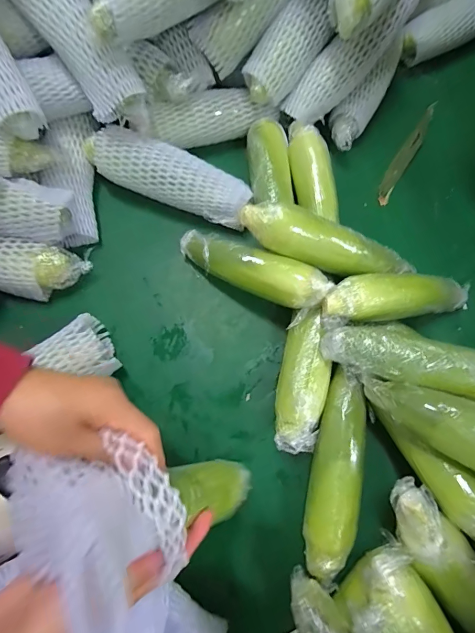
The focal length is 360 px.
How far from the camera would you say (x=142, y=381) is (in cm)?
45.9

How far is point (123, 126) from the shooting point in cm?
48.0

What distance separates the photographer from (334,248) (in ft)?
1.35

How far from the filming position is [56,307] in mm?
490

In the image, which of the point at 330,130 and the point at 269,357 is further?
the point at 330,130

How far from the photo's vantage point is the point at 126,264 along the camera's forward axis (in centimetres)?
51.1

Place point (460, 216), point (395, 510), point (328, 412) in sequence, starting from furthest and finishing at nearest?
point (460, 216)
point (328, 412)
point (395, 510)

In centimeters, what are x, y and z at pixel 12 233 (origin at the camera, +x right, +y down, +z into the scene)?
(-26.8, -9.9, 45.0)

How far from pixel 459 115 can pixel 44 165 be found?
0.60 metres

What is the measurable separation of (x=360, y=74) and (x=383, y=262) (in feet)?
0.88

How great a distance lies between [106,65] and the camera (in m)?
0.41

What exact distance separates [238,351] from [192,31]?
41.6 centimetres

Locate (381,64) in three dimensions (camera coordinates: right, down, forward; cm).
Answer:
(20.2, -35.2, 49.5)

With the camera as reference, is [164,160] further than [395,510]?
Yes

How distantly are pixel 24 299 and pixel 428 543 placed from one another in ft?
1.73

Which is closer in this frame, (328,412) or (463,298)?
(328,412)

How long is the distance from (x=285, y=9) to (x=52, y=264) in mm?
431

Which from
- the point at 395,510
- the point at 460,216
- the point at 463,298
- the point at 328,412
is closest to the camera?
the point at 395,510

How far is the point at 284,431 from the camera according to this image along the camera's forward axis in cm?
39.4

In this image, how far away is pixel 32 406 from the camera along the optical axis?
25.7cm

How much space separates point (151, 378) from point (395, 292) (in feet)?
1.02

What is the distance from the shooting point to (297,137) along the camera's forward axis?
1.603 ft

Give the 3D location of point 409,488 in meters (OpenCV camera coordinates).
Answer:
(0.167, 0.166, 0.339)
